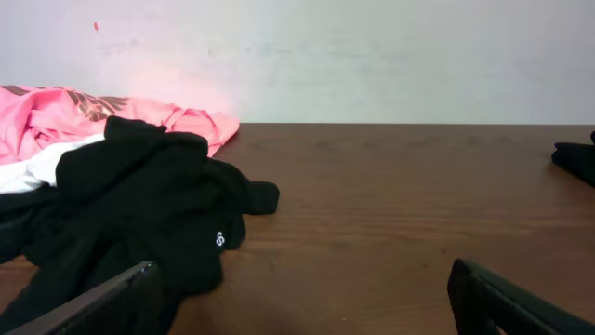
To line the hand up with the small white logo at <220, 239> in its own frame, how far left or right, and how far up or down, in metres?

Left by 0.079 metres / down by 0.125 metres.

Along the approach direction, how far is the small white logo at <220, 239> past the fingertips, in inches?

6.6 inches.

